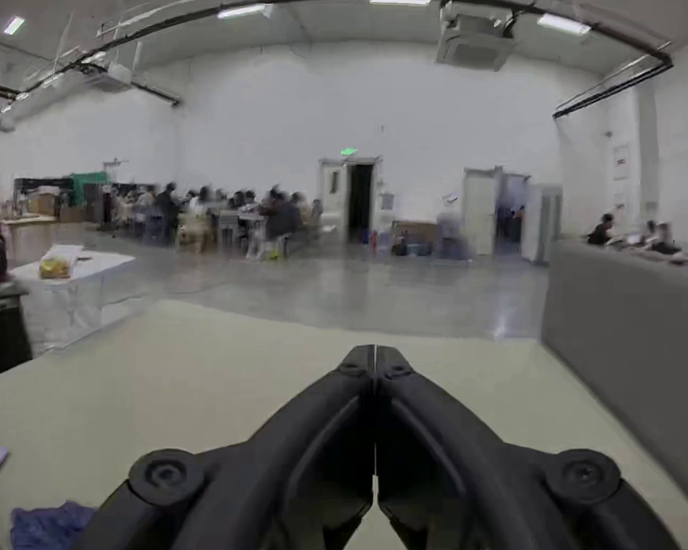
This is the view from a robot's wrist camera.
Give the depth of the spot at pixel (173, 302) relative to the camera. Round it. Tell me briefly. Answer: Roughly 5 ft from the viewpoint.
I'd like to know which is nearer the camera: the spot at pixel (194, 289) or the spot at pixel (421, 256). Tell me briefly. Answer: The closer one is the spot at pixel (194, 289).
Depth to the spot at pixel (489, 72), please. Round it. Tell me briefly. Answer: I'd say 19 ft.
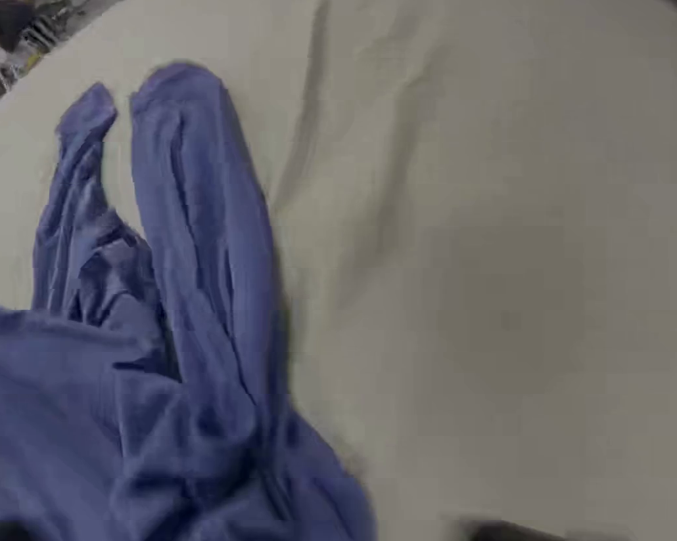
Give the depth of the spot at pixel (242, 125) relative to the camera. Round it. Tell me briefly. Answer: Roughly 1 ft from the viewpoint.
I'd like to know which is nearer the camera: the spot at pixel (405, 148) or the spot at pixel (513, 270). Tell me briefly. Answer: The closer one is the spot at pixel (513, 270).
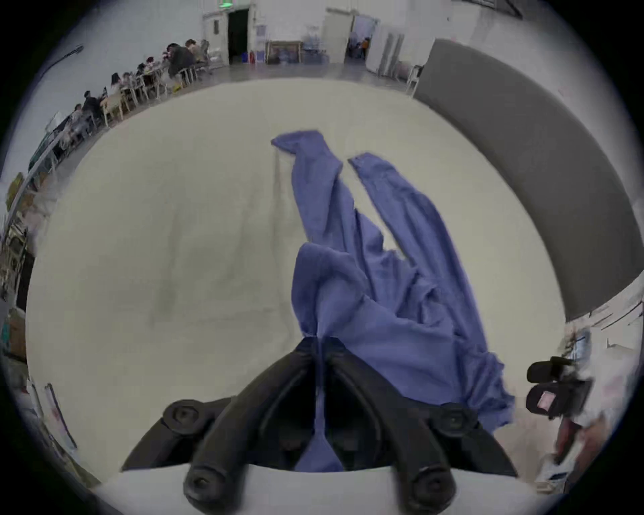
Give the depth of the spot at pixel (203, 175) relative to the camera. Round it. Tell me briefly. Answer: Roughly 1 ft from the viewpoint.
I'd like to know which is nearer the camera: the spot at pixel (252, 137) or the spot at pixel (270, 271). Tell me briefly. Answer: The closer one is the spot at pixel (270, 271).
